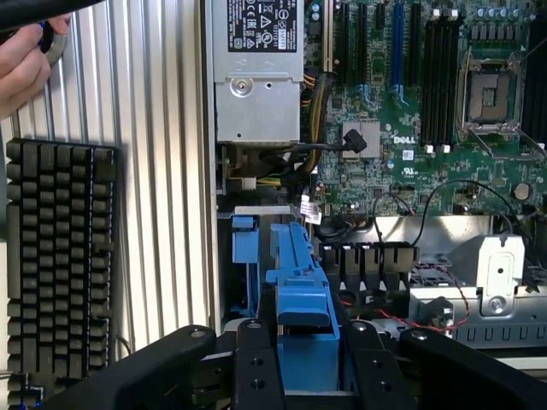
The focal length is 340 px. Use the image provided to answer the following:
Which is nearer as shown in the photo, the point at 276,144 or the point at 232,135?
the point at 232,135

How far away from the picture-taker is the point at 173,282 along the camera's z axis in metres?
0.448

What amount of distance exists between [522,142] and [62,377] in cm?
65.1

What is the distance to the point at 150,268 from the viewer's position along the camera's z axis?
445 mm

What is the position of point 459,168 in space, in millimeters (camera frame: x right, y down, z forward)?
(233, -50, 417)

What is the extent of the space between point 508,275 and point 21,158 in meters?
0.561

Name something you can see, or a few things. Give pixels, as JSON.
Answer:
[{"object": "disk", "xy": [299, 281]}]

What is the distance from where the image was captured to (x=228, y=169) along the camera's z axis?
1.045 ft

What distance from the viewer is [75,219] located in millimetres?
394

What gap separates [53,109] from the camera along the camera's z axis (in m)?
0.411

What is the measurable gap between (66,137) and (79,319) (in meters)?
0.229

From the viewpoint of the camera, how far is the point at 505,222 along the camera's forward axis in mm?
433

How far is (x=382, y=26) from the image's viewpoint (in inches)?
15.20

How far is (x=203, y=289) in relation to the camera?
1.478 feet

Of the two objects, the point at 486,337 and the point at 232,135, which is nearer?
the point at 232,135

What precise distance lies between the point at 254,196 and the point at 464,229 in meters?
0.287

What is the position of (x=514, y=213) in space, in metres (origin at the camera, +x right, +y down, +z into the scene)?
(0.283, 0.006, 0.391)

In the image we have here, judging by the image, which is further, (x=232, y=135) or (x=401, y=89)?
(x=401, y=89)
